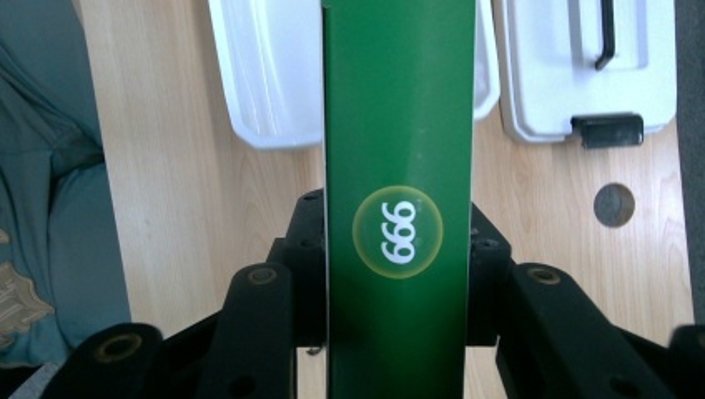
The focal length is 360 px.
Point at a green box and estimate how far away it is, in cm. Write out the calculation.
Location: (398, 42)
Opposite edges: (326, 199), (469, 199)
Span in pixels = 469 - 326 = 143 px
True span: about 2.7 cm
Depth = focal length * true span / span in pixels = 360 * 2.7 / 143 = 6.8 cm
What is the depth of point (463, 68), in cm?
6.5
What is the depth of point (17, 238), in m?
0.393
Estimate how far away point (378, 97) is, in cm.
6.6
